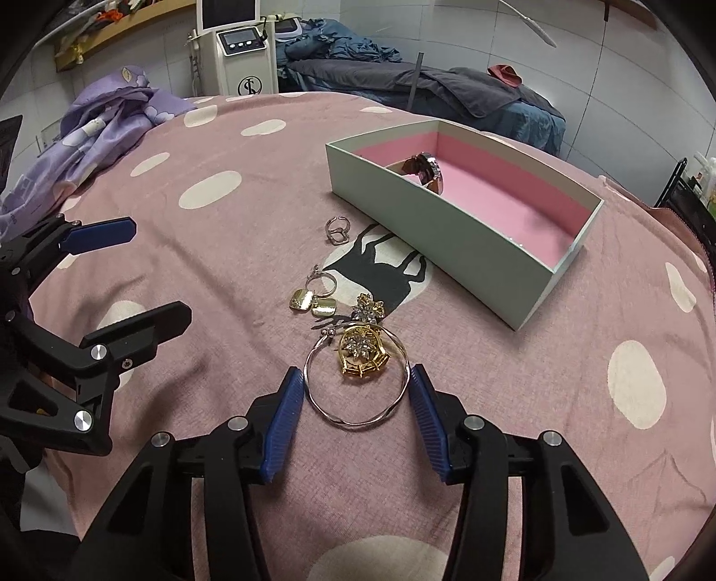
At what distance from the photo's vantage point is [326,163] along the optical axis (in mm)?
264

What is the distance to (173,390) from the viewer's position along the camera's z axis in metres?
0.114

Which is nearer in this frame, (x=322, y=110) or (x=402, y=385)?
(x=402, y=385)

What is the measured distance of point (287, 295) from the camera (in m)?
0.162

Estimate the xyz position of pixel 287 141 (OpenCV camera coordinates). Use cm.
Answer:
(-9.2, -20.7, 30.6)

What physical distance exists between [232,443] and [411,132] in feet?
0.969

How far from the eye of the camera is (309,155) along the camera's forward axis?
0.276 m

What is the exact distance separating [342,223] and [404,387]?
135mm

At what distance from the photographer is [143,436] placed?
96 millimetres

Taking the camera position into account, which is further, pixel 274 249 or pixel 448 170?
pixel 448 170

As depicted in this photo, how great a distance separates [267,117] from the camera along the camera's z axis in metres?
0.378

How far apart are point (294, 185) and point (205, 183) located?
0.356ft

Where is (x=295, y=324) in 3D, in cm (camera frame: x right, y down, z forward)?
(-3.4, 1.3, 14.9)

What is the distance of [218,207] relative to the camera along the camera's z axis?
0.705ft

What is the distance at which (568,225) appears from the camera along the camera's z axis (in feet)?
0.630

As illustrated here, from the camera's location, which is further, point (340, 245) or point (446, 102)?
point (446, 102)

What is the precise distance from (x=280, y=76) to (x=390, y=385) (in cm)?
199.9
